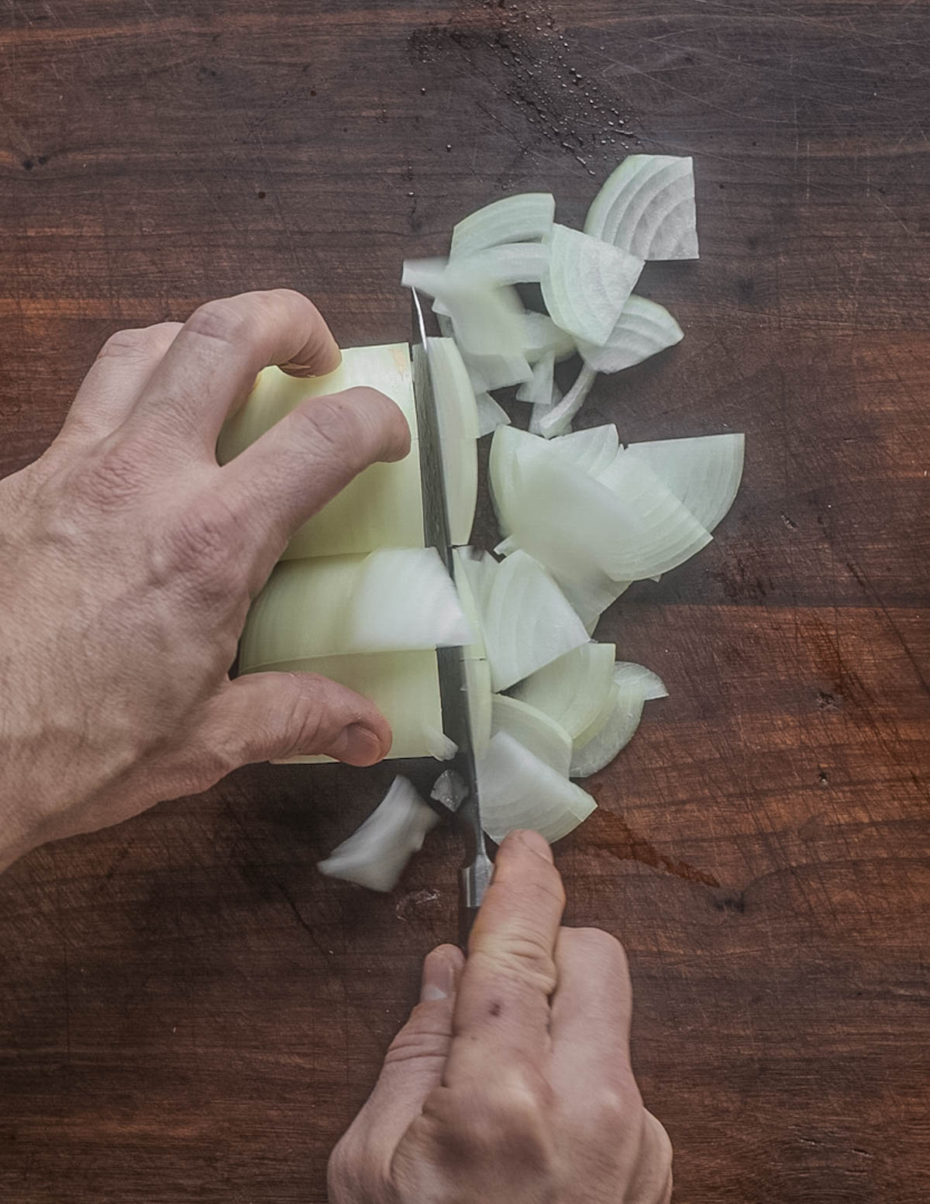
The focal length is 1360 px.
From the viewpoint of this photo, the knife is 41.5 centimeters away.
